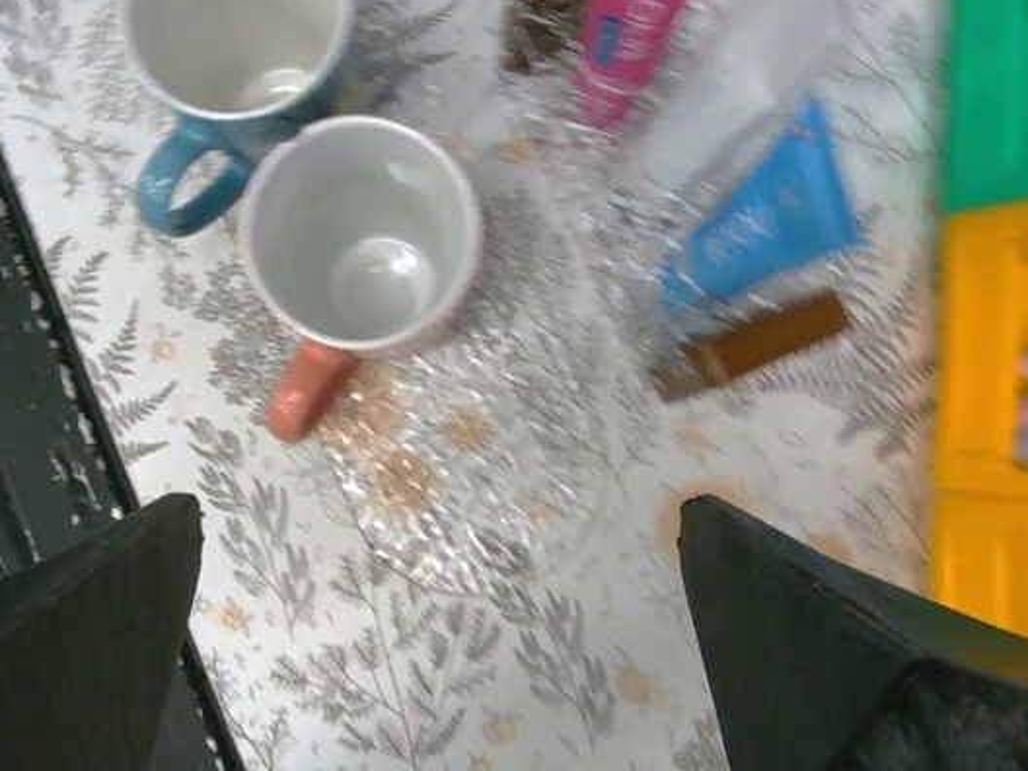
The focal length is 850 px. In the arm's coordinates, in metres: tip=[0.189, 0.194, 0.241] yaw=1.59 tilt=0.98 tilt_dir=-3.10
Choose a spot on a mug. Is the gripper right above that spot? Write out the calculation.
Mug: pixel (359, 213)
Where the gripper would land: (458, 501)
Offset right in the picture ≈ -0.042 m
Offset up in the picture ≈ 0.122 m
Picture right, in the arm's axes = (cos(yaw), sin(yaw)) = (cos(1.59), sin(1.59)) = (-0.019, 1.000)
Picture up, in the arm's axes = (-sin(yaw), cos(yaw)) = (-1.000, -0.019)
Move = offset right × picture right + offset up × picture up = -0.042 × (-0.019, 1.000) + 0.122 × (-1.000, -0.019) = (-0.121, -0.044) m
Goal = tip + move = (0.189, 0.194) + (-0.121, -0.044) = (0.068, 0.150) m
Distance to move = √((-0.121)² + (-0.044)²) = 0.129 m
Lined up (within 0.02 m)? 0.129 ≥ 0.02, so no
